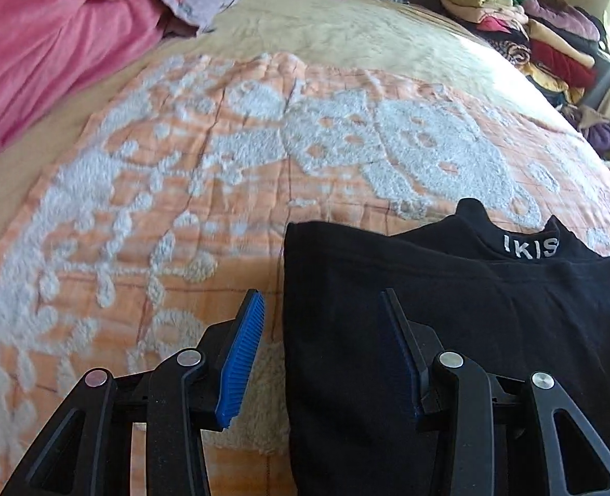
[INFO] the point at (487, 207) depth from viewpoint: 28.5 cm
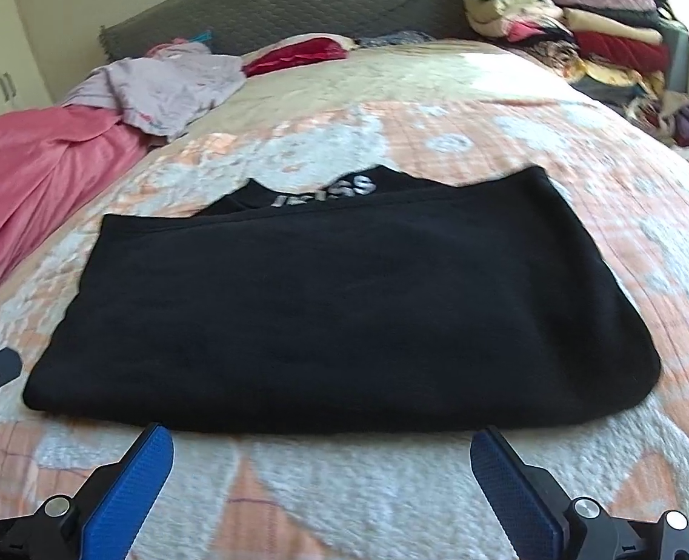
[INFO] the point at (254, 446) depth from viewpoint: 16.8 cm
